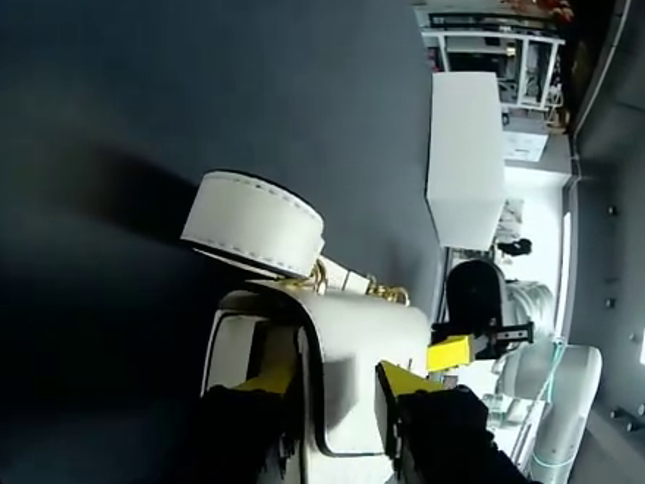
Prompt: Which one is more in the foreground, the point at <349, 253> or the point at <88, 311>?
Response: Going with the point at <88, 311>.

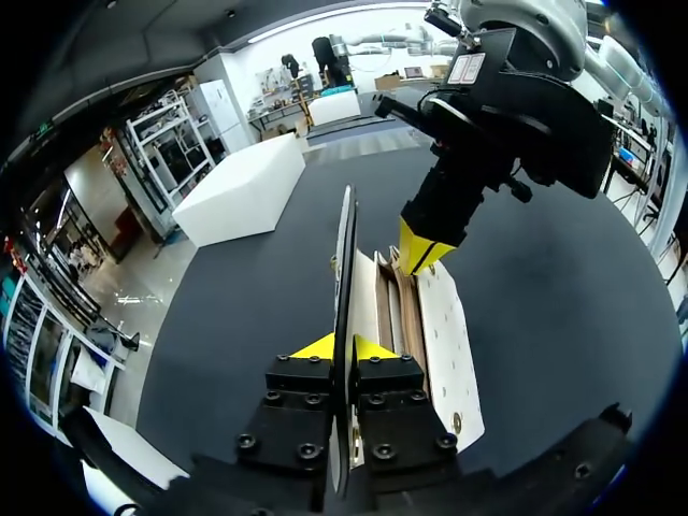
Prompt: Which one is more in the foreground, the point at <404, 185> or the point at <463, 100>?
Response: Going with the point at <463, 100>.

